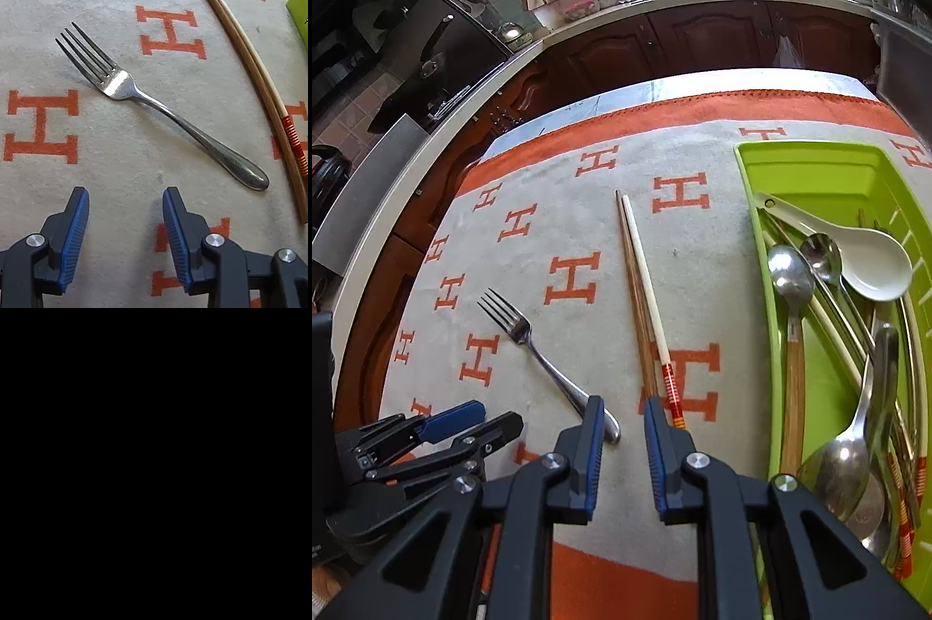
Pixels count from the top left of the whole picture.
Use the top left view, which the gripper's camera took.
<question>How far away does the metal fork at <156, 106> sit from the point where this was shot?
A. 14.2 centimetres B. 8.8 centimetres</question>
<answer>A</answer>
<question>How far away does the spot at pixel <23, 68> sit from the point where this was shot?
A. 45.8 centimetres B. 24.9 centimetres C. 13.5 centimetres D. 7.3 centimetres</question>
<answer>C</answer>
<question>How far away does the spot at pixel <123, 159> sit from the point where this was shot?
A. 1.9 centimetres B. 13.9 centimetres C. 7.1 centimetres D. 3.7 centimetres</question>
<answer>B</answer>
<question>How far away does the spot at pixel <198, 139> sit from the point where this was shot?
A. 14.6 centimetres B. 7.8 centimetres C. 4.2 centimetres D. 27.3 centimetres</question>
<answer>A</answer>
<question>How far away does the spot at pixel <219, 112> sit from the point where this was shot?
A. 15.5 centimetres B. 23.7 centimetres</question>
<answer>A</answer>
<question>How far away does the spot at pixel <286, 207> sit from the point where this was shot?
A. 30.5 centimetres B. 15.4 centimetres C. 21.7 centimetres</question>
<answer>B</answer>
